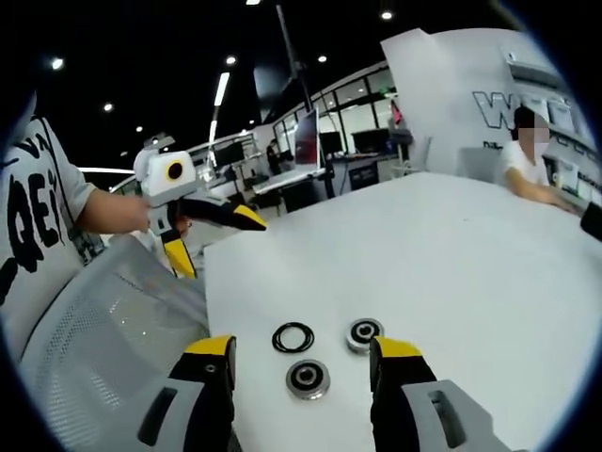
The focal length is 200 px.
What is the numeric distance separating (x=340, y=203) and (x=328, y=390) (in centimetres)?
56.9

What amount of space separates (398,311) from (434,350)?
7.4 cm

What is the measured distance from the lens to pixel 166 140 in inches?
105.48

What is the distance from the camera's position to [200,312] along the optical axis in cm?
29.8

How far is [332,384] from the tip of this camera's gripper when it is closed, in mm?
91

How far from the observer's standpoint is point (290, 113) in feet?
12.664

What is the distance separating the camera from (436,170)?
1.630m

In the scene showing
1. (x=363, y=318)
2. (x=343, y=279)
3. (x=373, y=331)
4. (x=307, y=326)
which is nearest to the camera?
(x=373, y=331)

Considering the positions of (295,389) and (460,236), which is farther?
(460,236)

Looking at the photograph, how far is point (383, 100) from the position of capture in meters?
2.291

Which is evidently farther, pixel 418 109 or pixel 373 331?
pixel 418 109

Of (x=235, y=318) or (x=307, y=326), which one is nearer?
(x=307, y=326)

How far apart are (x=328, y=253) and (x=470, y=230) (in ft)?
1.112

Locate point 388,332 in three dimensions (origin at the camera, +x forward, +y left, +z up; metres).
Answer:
(0.198, -0.098, -0.108)

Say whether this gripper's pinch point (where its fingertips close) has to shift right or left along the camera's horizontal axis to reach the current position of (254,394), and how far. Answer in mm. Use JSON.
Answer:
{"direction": "left", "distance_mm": 55}

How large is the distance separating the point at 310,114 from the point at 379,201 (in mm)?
413

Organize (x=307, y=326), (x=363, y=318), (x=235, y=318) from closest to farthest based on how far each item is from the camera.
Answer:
(x=363, y=318), (x=307, y=326), (x=235, y=318)

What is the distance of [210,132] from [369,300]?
4591mm

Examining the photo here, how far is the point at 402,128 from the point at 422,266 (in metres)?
2.241

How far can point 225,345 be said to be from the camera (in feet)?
0.295

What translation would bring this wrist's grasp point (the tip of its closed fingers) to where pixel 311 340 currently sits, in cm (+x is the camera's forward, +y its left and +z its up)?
(8.6, -0.6, -5.6)

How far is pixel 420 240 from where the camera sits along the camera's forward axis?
0.349 m

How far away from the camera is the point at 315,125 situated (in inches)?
24.51

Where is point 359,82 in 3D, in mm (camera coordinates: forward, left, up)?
(2411, -922, 2553)

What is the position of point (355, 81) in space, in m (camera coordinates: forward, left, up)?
(2.468, -0.862, 2.621)

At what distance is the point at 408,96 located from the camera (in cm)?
153.8

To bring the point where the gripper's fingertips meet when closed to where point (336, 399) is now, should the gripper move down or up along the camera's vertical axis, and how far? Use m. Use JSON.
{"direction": "down", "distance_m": 0.089}
